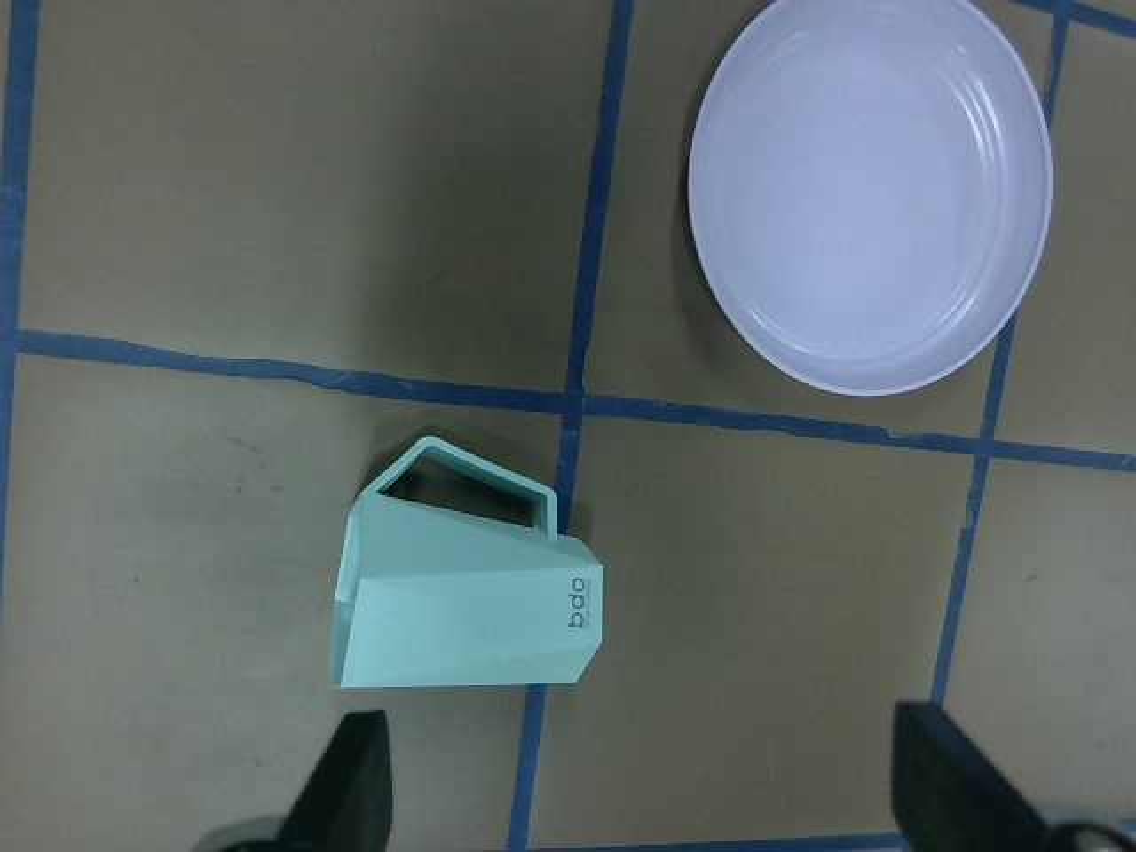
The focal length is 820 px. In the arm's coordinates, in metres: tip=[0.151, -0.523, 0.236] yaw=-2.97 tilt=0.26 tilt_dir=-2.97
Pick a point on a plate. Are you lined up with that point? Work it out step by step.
Plate: pixel (874, 164)
Going straight down, the gripper lands at: (480, 511)
Offset right in the image ~ 0.209 m
Offset up in the image ~ 0.159 m
Image right, in the arm's axes = (cos(yaw), sin(yaw)) = (cos(-2.97), sin(-2.97)) = (-0.985, -0.171)
Image up, in the arm's axes = (-sin(yaw), cos(yaw)) = (0.171, -0.985)
Move = offset right * image right + offset up * image up = 0.209 * (-0.985, -0.171) + 0.159 * (0.171, -0.985) = (-0.179, -0.192) m
New position = tip + move = (0.151, -0.523) + (-0.179, -0.192) = (-0.028, -0.715) m
Length of the move = sqrt((-0.179)**2 + (-0.192)**2) = 0.262 m
Lined up (within 0.02 m)? 0.262 >= 0.02, so no
